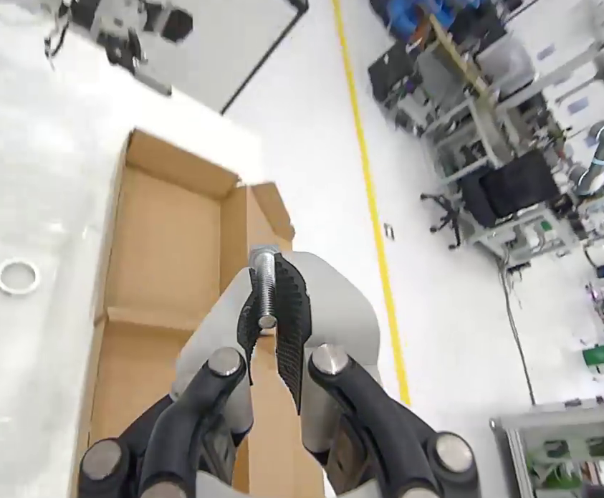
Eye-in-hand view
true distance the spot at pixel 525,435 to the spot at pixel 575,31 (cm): 487
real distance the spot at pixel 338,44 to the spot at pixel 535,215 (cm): 255
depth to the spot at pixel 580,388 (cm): 442
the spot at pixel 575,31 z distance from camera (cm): 431
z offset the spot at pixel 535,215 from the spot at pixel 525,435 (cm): 80
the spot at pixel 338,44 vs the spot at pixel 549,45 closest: spot at pixel 338,44
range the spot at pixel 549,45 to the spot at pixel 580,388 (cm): 457
